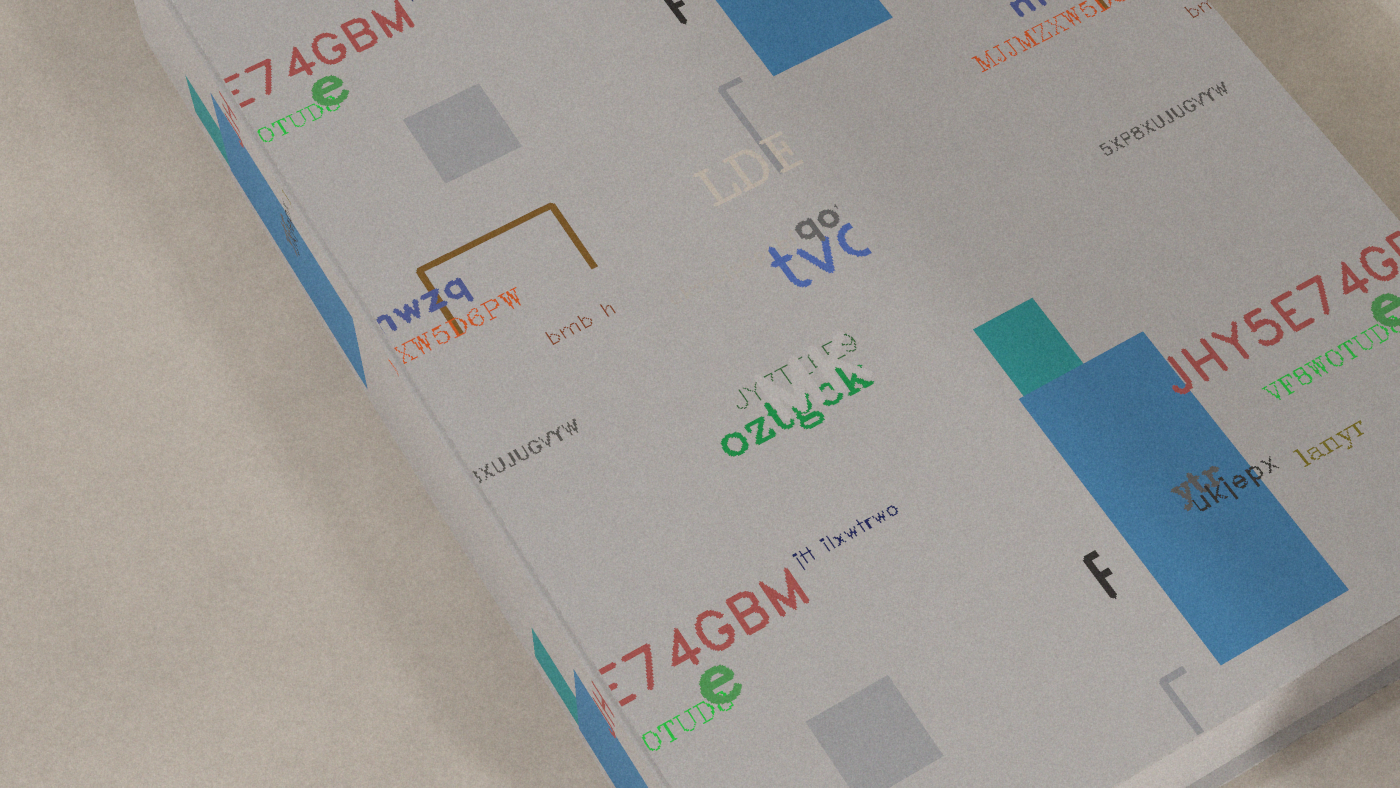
Please tell me the depth of the surface at 942,163 as seen from the camera.
a. 34.7 cm
b. 16.4 cm
Answer: a. 34.7 cm
In this picture, how far from the camera is the surface at 206,521?
a. 72.3 cm
b. 35.4 cm
Answer: b. 35.4 cm
I want to know how far the surface at 1372,455 is from the camera.
a. 15.6 cm
b. 7.4 cm
c. 32.6 cm
Answer: c. 32.6 cm
Can you tell how far the surface at 1286,740 is from the camera?
a. 33.8 cm
b. 57.3 cm
c. 164.9 cm
d. 97.2 cm
Answer: a. 33.8 cm
Tell me how far into the scene the surface at 745,112 sits, measured from the camera.
a. 35.1 cm
b. 16.9 cm
c. 24.3 cm
d. 50.6 cm
Answer: a. 35.1 cm
